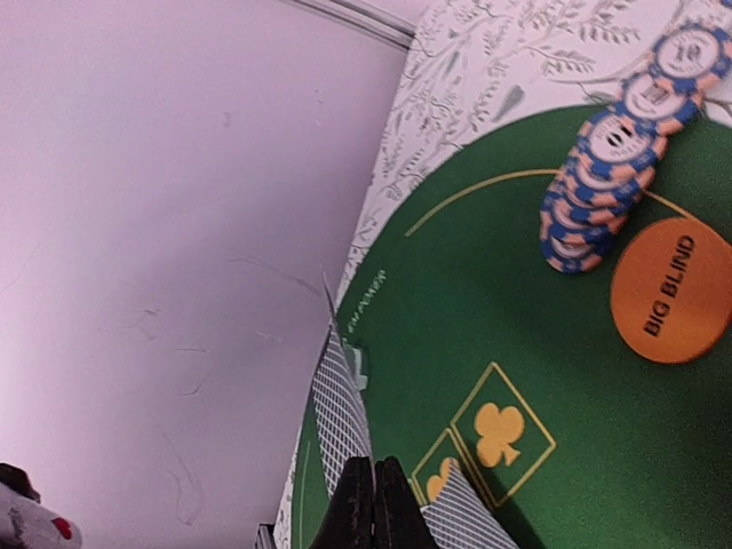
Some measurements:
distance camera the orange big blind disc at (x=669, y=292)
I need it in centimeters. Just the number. 10.0
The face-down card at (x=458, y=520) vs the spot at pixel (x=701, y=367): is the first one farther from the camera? Yes.
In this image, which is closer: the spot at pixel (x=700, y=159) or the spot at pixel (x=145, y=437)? spot at pixel (x=700, y=159)
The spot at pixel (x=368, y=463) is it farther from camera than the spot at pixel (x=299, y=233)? No.
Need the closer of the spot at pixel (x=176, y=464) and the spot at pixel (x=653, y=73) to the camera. spot at pixel (x=653, y=73)
